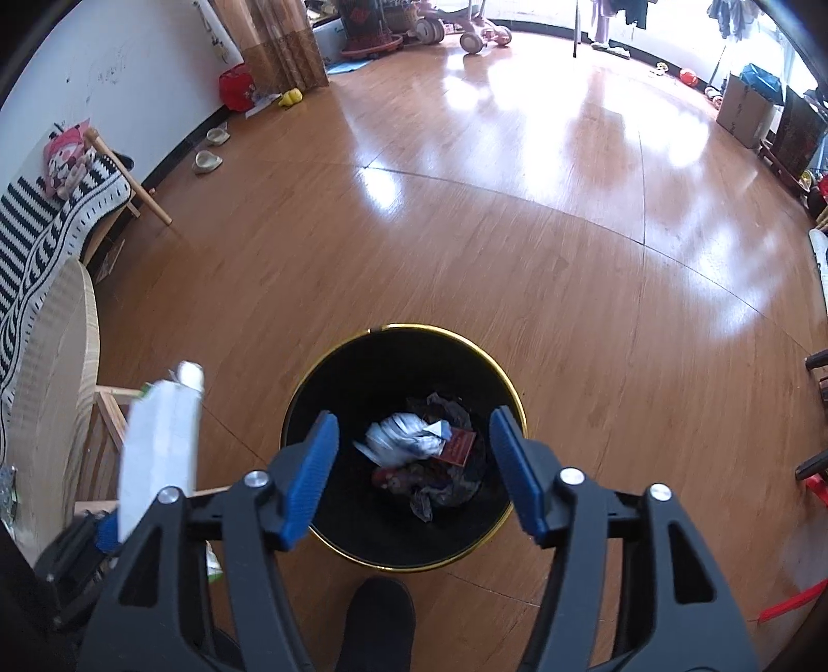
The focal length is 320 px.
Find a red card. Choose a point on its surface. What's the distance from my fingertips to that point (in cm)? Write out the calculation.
Where the fingertips would meet: pixel (418, 426), depth ≈ 12.9 cm
Red card: pixel (458, 447), depth ≈ 45.8 cm
Forward = object depth − fingertip depth = 45.8 − 12.9 = 32.9 cm
Right of the fingertips ≈ 6.4 cm
Down from the fingertips ≈ 12.9 cm
Total distance = √(forward² + right² + down²) = √(32.9² + 6.4² + 12.9²) = 35.9 cm
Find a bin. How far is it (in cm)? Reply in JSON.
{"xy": [404, 561], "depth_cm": 25.0}
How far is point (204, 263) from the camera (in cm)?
83.6
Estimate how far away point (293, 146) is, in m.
1.035
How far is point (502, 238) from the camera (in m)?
0.677
